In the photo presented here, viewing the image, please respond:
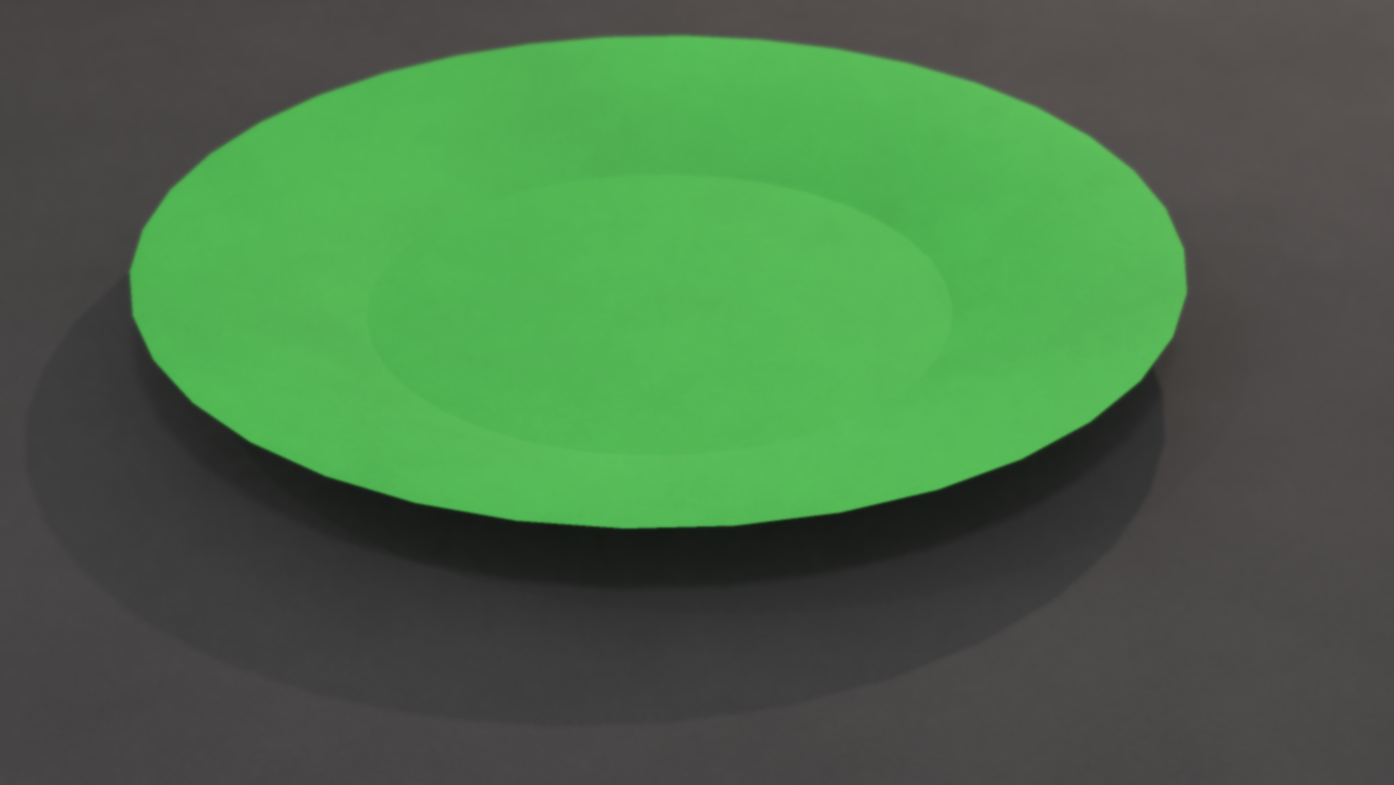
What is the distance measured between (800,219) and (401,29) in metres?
0.134

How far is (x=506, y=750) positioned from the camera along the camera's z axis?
14.09 inches

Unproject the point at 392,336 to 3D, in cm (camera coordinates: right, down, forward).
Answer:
(-5.3, -1.0, 45.1)

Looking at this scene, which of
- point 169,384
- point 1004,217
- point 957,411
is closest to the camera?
point 957,411

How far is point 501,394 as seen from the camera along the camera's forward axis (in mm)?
433

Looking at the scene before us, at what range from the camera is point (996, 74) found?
1.832 ft

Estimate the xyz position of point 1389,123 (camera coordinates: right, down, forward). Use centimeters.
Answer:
(14.4, -5.6, 53.6)

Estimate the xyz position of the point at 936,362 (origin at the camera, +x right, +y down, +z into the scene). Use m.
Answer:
(0.041, -0.005, 0.442)

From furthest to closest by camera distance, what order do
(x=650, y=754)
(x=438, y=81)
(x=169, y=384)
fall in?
(x=438, y=81) > (x=169, y=384) > (x=650, y=754)

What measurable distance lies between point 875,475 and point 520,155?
142 millimetres

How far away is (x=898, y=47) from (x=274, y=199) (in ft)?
0.524

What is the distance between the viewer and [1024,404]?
0.412m

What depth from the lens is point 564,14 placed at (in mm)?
588

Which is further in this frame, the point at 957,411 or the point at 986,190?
the point at 986,190

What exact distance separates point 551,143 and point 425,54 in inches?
2.81

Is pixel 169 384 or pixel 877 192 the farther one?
pixel 877 192

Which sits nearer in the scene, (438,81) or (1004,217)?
(1004,217)

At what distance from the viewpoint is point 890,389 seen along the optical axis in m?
0.435

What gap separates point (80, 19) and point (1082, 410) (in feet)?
0.931

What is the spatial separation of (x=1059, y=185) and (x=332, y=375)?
0.143 meters

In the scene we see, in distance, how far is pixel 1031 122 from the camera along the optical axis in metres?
0.499

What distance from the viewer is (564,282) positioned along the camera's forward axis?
1.535 feet

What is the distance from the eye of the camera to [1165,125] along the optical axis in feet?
1.758
